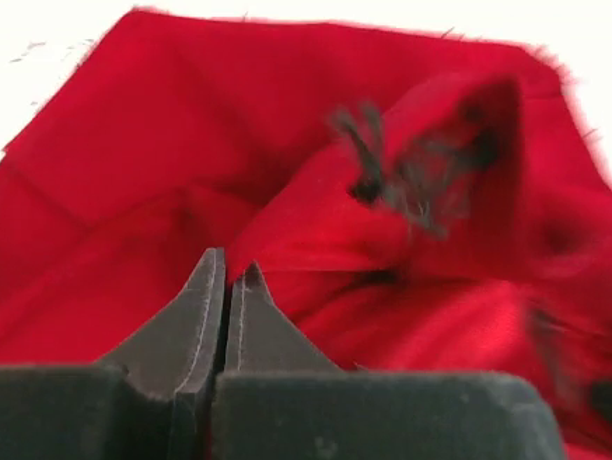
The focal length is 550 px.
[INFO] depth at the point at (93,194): 10 in
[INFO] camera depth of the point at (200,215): 10 in
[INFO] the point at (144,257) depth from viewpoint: 10 in
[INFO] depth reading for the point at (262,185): 11 in
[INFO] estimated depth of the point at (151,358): 3 in
